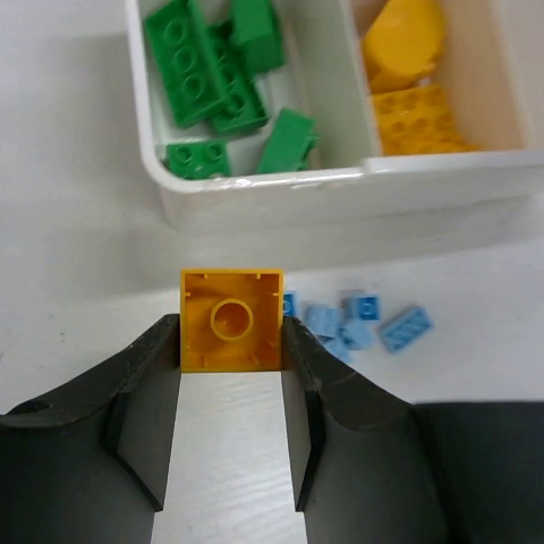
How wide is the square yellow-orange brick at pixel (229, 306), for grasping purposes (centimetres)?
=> 3.1cm
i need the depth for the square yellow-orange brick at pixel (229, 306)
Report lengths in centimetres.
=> 13.7cm
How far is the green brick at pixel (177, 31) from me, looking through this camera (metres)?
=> 0.235m
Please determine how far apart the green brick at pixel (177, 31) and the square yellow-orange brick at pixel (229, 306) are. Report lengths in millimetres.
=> 175mm
